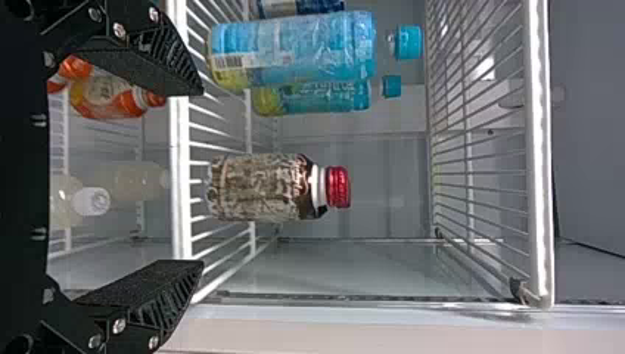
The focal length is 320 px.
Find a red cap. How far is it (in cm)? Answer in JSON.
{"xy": [336, 176], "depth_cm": 29.9}
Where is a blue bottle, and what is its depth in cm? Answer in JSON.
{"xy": [316, 47], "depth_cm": 29.7}
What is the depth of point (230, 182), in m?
0.292
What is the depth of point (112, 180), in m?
0.471
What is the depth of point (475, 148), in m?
0.573
